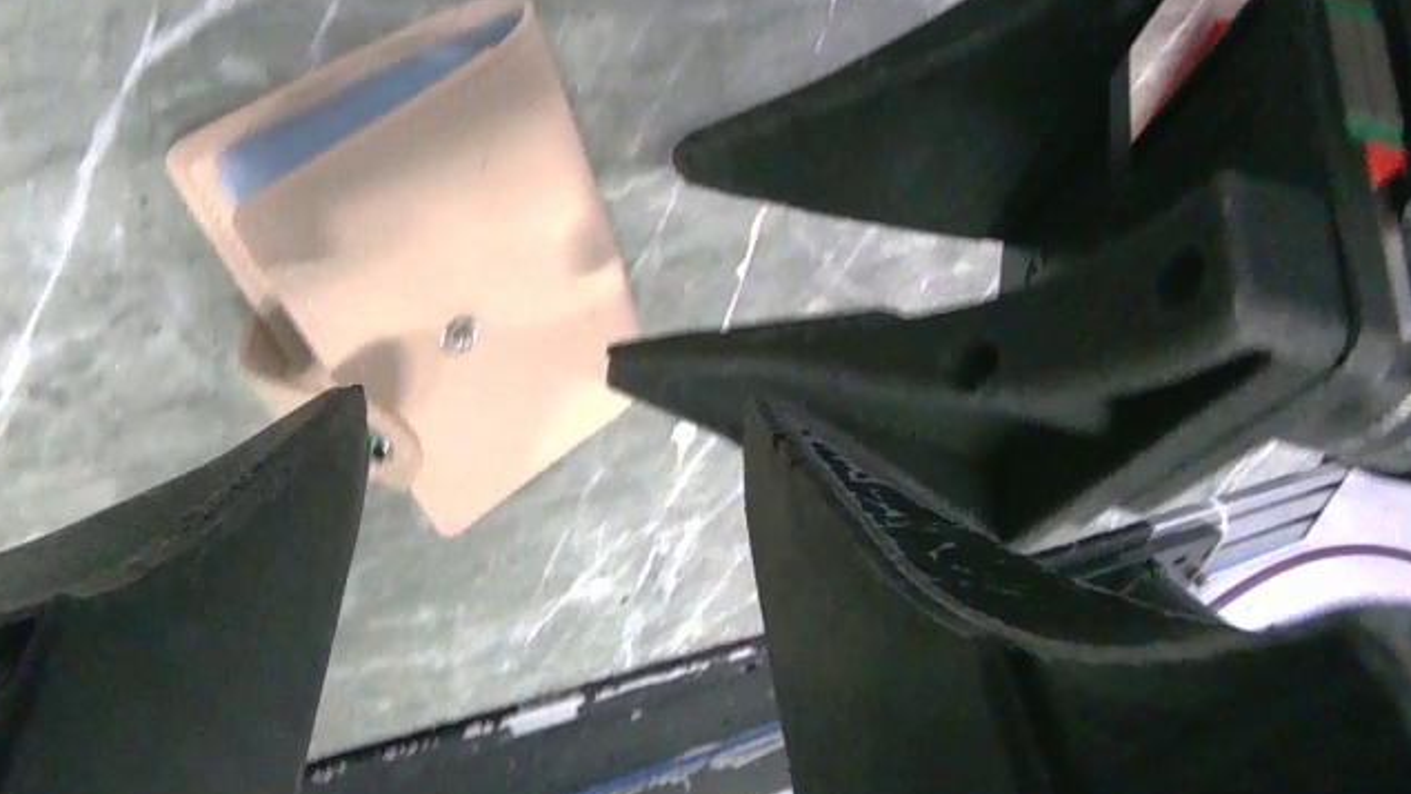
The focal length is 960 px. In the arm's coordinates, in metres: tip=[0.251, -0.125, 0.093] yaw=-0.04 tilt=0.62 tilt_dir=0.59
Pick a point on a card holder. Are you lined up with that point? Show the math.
Card holder: at (389, 192)
Where the gripper would land, going straight down: (403, 240)
Gap right in the image ≈ 0.000 m
Gap up in the image ≈ 0.009 m
Image right, in the arm's axes = (cos(yaw), sin(yaw)) = (cos(-0.04), sin(-0.04)) = (0.999, -0.040)
Image up, in the arm's axes = (-sin(yaw), cos(yaw)) = (0.040, 0.999)
Move = gap right × image right + gap up × image up = 0.000 × (0.999, -0.040) + 0.009 × (0.040, 0.999) = (0.000, 0.009) m
Target = tip + move = (0.251, -0.125) + (0.000, 0.009) = (0.251, -0.116) m
Length of the move = √(0.000² + 0.009²) = 0.009 m
Lined up (within 0.02 m)? 0.009 < 0.02, so yes
